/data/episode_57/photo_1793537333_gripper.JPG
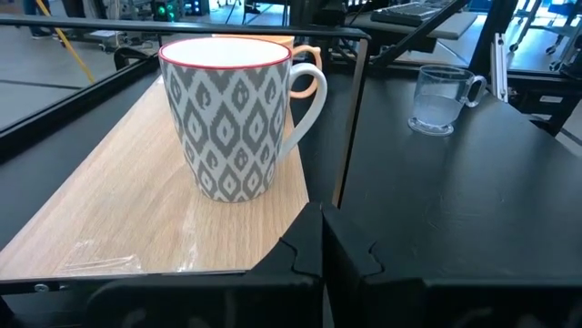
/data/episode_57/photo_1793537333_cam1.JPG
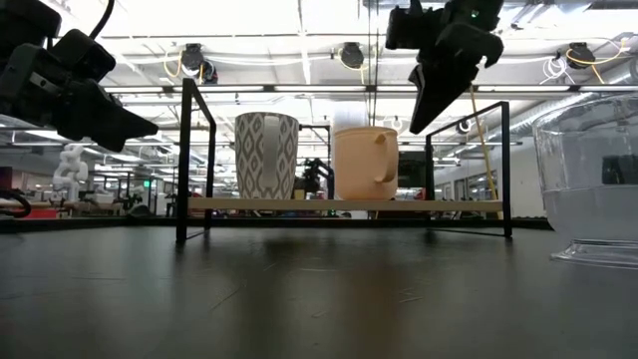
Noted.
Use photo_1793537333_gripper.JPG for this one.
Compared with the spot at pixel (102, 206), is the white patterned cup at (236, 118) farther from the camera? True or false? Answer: False.
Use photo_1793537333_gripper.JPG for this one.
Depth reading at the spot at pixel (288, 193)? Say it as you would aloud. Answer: Twenty-four centimetres.
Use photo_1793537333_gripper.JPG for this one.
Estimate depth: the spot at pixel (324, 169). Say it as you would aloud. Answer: Thirty-five centimetres.
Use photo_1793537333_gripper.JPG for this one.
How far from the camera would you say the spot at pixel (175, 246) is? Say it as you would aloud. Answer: Nineteen centimetres.
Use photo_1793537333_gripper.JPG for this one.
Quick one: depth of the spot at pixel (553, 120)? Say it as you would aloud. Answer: Seventy-one centimetres.
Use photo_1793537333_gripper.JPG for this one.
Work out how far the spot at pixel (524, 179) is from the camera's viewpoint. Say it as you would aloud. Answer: Thirty-six centimetres.
